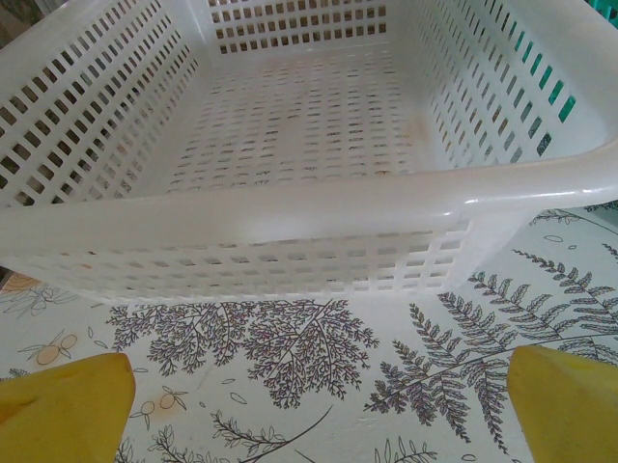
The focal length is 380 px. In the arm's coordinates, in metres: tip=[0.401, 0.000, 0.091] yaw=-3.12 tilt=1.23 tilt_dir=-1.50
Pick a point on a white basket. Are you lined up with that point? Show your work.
White basket: pixel (291, 227)
Where the gripper would land if it went straight down: (345, 450)
Gap right in the image ≈ -0.003 m
Gap up in the image ≈ 0.021 m
Image right, in the arm's axes = (cos(yaw), sin(yaw)) = (cos(-3.12), sin(-3.12)) = (-1.000, -0.022)
Image up, in the arm's axes = (-sin(yaw), cos(yaw)) = (0.022, -1.000)
Move = gap right × image right + gap up × image up = -0.003 × (-1.000, -0.022) + 0.021 × (0.022, -1.000) = (0.003, -0.021) m
New position = tip + move = (0.401, 0.000) + (0.003, -0.021) = (0.404, -0.021) m
Distance to move = √(0.003² + (-0.021)²) = 0.021 m
Lined up (within 0.02 m)? 0.021 ≥ 0.02, so no
